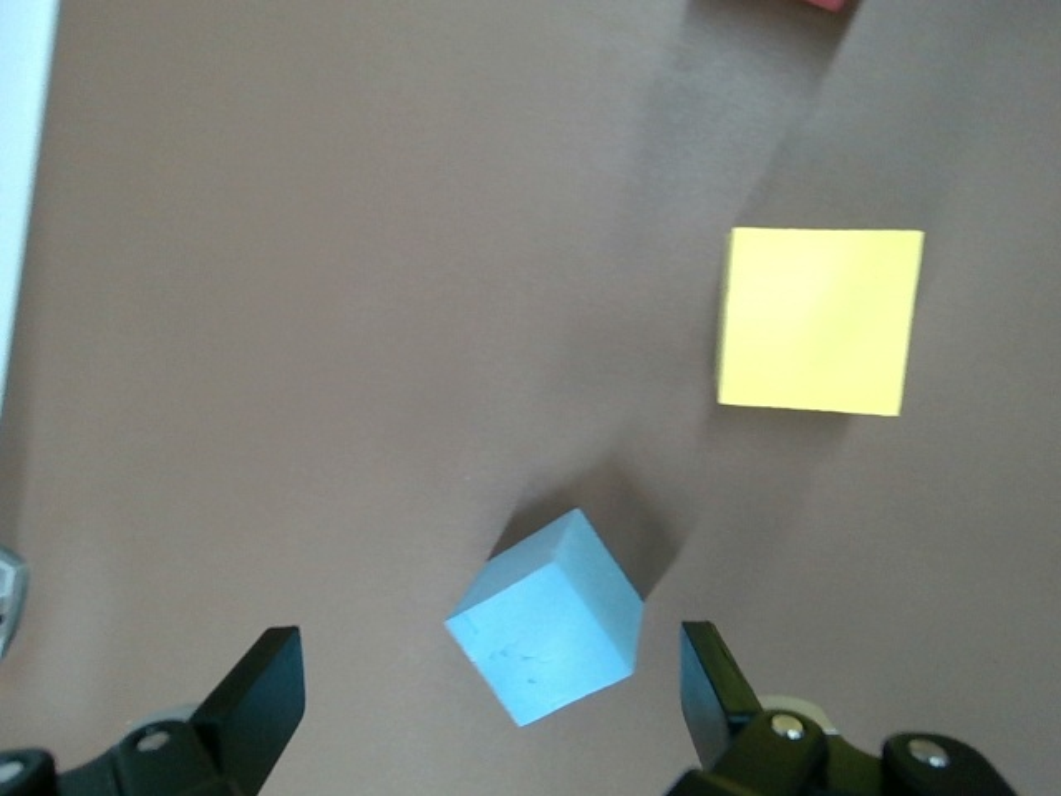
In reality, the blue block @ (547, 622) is 3 inches wide.
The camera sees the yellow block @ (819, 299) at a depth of 9 inches.
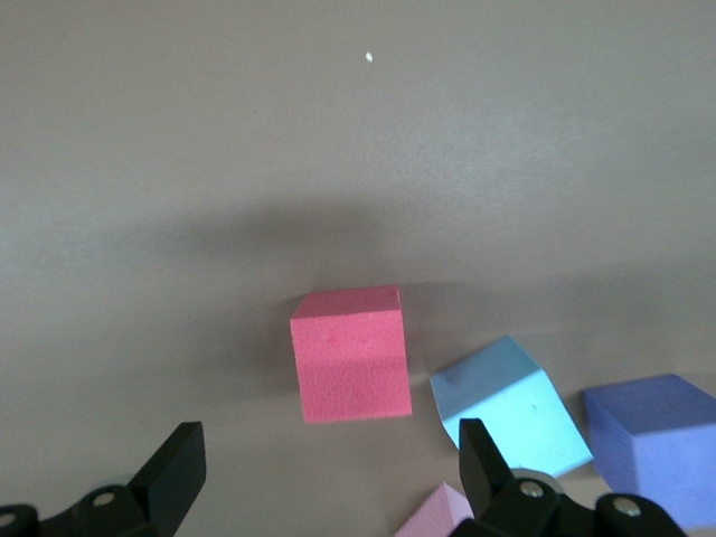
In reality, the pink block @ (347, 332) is 2 inches wide.
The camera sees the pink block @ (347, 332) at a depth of 9 inches.
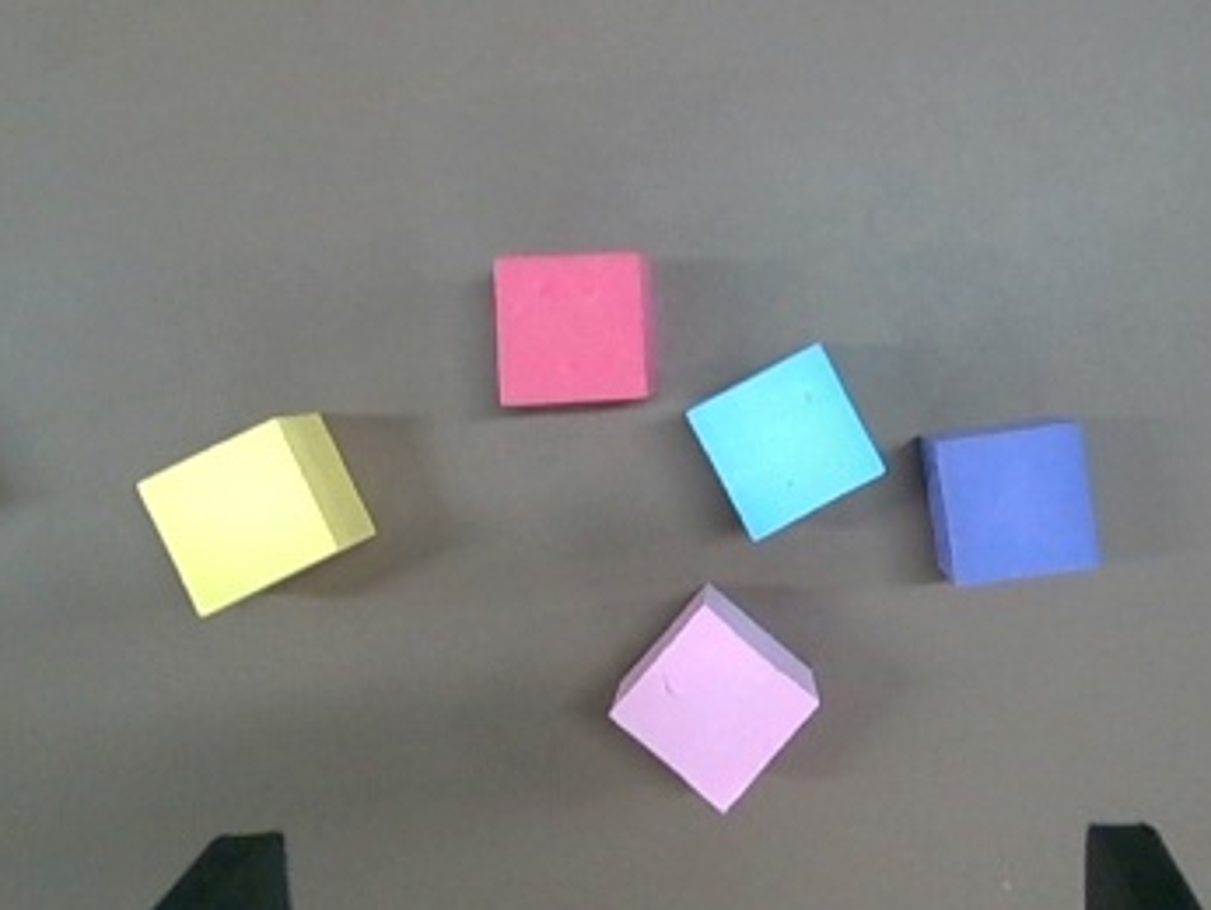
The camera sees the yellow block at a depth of 21 inches.
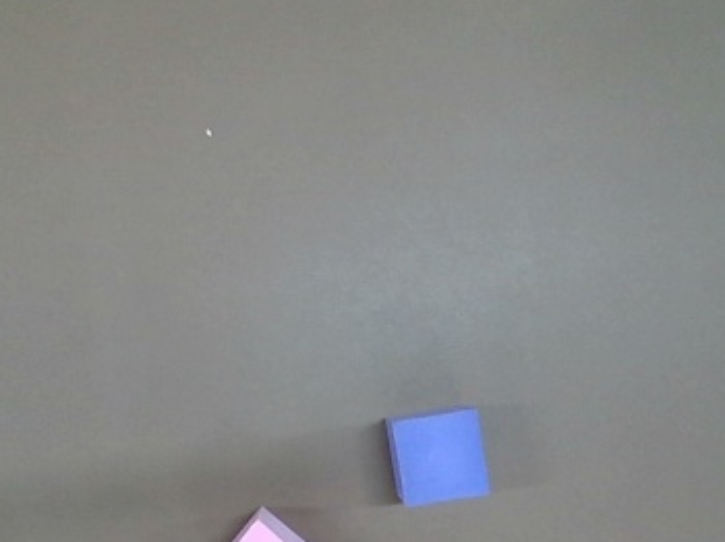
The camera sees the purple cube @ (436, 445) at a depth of 22 inches.
